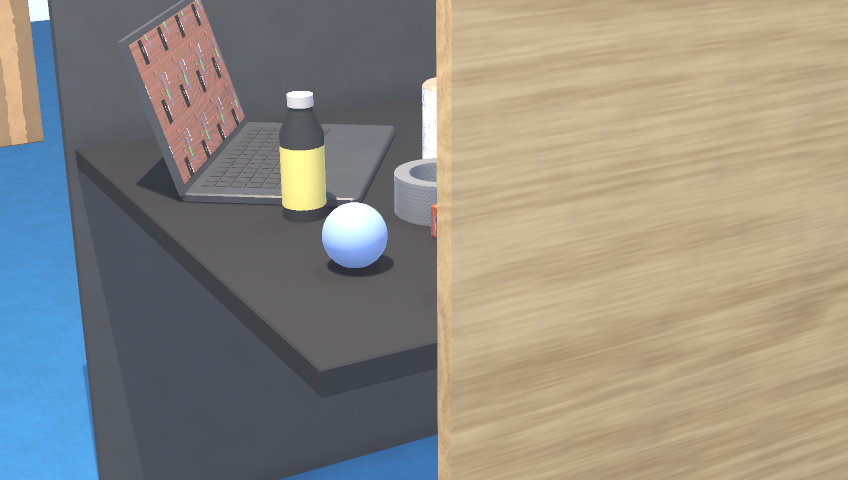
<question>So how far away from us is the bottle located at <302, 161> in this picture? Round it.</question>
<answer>I'd estimate 1.5 m.</answer>
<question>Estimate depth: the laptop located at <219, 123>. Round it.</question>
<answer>About 1.8 m from the camera.</answer>
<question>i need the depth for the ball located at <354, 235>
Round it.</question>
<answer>1.4 m, roughly.</answer>
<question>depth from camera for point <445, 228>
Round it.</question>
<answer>The depth is 0.9 m.</answer>
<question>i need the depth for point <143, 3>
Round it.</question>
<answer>Depth: 1.8 m.</answer>
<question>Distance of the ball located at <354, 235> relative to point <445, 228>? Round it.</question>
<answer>0.5 m or so.</answer>
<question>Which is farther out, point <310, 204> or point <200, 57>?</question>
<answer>Point <200, 57> lies farther out.</answer>
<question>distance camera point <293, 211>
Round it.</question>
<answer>1.5 m, roughly.</answer>
